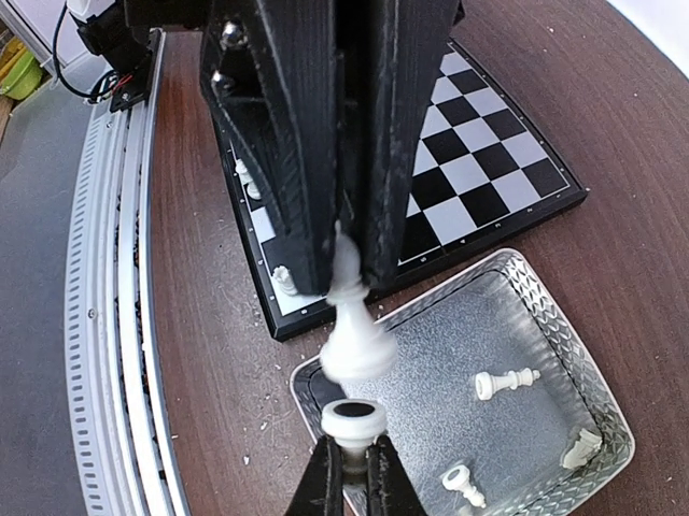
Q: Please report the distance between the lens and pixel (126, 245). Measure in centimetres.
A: ~33.3 cm
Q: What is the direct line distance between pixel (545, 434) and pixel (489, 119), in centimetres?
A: ~26.5 cm
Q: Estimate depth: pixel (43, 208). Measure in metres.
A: ~0.383 m
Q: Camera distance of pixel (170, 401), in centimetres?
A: ~26.8 cm
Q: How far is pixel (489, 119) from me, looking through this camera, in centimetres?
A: ~29.9 cm
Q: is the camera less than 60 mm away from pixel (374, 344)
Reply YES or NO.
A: NO
